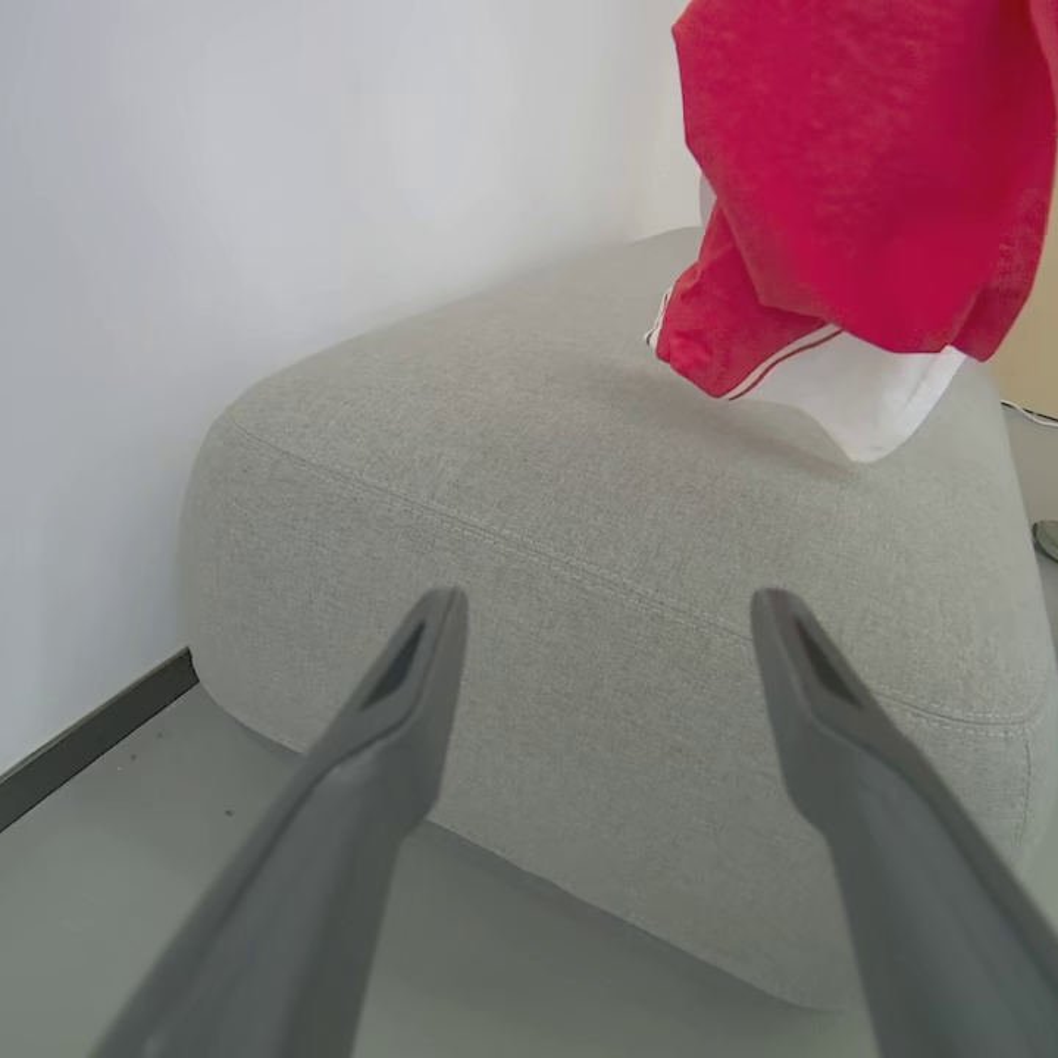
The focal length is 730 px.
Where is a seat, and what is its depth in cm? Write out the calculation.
Pixel: (594, 484)
Edges: (273, 375), (1057, 774)
Span in the image = sqrt((1057 - 273)^2 + (774 - 375)^2) = 880 px
Actual span: about 49.3 cm
Distance = focal length * actual span / span in the image = 730 * 49.3 / 880 = 40.9 cm
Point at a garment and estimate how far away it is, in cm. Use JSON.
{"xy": [860, 178], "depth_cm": 29.5}
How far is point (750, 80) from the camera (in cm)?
29.0
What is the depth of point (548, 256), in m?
0.955
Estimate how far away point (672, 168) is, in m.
1.238
